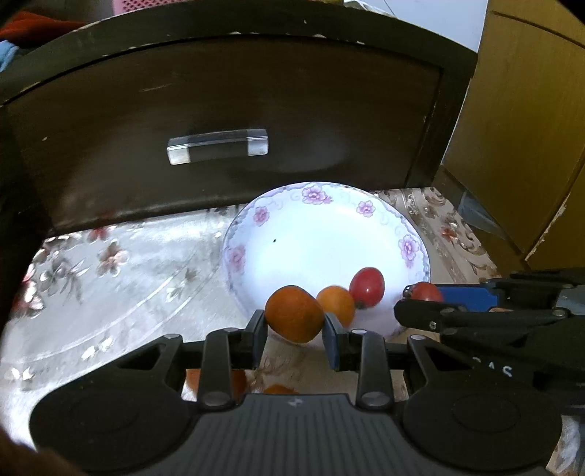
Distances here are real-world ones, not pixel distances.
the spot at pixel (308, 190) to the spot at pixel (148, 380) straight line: 25.0 cm
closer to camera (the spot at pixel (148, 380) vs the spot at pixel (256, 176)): The spot at pixel (148, 380)
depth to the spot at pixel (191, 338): 20.4 cm
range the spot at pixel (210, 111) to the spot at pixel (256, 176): 8.6 cm
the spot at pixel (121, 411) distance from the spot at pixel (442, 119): 35.9 cm
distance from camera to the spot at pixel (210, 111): 20.9 cm
